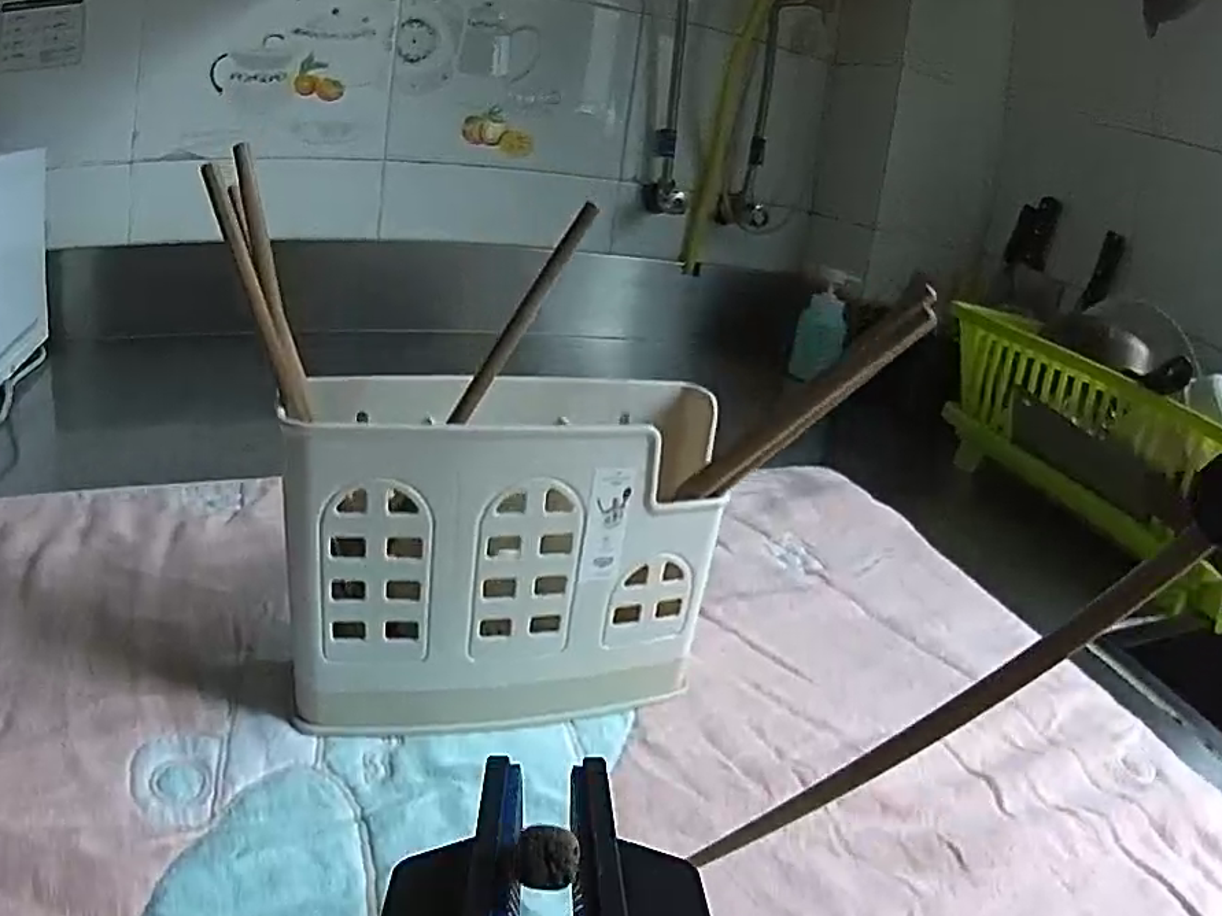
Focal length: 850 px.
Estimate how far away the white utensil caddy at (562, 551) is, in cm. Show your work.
True size: about 18.5 cm
Endpoints: (288, 557), (712, 549)
Apparent size = sqrt((712 - 288)^2 + (557 - 549)^2) = 424 px
Depth = focal length * true size / apparent size = 850 * 18.5 / 424 = 37.1 cm
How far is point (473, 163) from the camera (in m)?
1.023
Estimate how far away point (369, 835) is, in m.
0.313
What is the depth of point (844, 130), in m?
1.079
